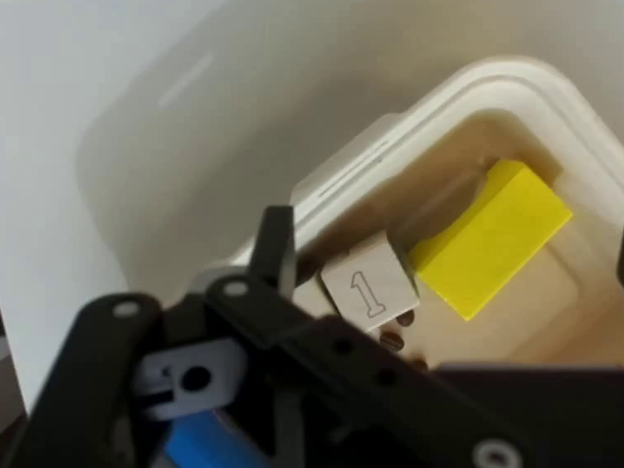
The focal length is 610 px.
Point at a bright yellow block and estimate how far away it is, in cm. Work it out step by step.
Location: (471, 257)
Endpoints: (435, 290), (542, 181)
Apparent size = sqrt((542 - 435)^2 + (290 - 181)^2) = 153 px
True size ≈ 5.9 cm
Depth = focal length * true size / apparent size = 610 * 5.9 / 153 = 23.5 cm
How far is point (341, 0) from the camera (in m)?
0.261
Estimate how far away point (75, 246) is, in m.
0.276
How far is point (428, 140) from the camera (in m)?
0.243
